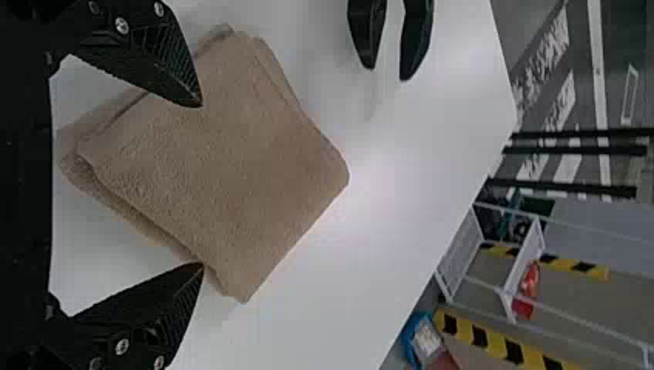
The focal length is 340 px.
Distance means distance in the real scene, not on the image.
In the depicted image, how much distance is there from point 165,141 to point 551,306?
223.8 centimetres

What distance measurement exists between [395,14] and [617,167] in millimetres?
6768

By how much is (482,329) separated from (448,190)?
1.74 m

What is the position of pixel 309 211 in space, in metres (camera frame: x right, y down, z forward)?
(-0.023, 0.028, 0.334)

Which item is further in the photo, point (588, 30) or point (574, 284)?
point (588, 30)

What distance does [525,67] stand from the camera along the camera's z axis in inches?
108.63

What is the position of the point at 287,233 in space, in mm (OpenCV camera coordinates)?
(-42, 47, 318)

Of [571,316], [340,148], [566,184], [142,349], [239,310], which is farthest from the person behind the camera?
[566,184]

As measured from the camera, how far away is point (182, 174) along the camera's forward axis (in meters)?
0.25

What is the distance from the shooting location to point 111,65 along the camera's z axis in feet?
0.46

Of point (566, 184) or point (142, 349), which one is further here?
point (566, 184)

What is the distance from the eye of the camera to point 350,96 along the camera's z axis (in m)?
0.41

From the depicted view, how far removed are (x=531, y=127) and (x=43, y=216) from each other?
3.45 m

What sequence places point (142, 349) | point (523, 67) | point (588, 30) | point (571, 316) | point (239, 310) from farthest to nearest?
point (588, 30) > point (523, 67) > point (571, 316) > point (239, 310) > point (142, 349)

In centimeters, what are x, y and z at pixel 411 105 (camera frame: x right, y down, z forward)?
(11.7, -11.6, 49.7)

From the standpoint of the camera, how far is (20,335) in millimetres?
95

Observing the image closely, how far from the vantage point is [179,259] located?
288 mm

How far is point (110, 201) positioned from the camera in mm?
230

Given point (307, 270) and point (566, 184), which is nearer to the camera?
point (307, 270)

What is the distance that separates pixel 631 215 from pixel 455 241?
108.9 cm

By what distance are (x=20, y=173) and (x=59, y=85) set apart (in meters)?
0.19

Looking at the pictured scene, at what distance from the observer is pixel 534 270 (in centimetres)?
183.6

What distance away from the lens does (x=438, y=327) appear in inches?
83.52
